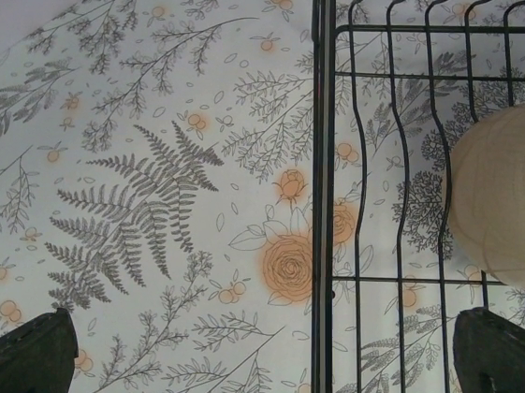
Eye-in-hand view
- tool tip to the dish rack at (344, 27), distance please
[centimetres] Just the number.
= 26.7
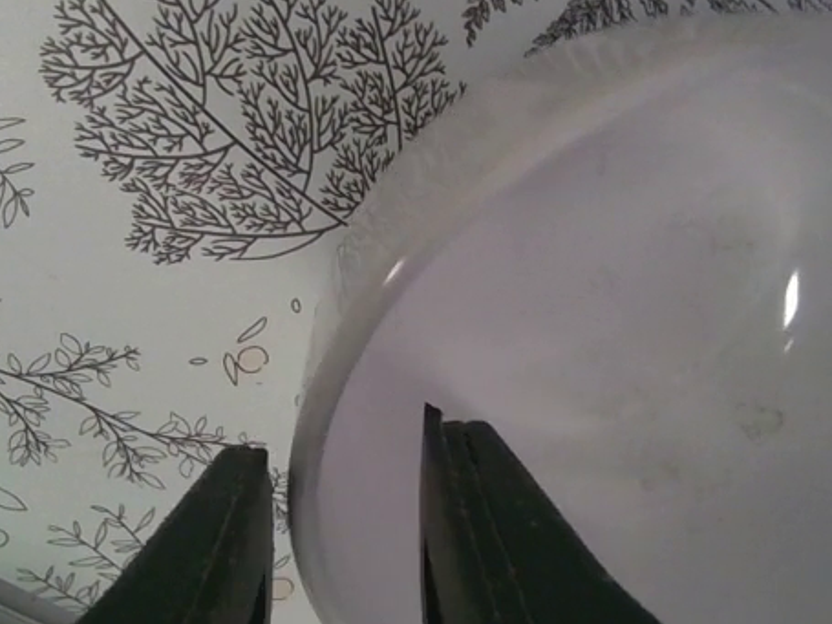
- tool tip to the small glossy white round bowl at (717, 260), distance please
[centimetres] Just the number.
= 8.1
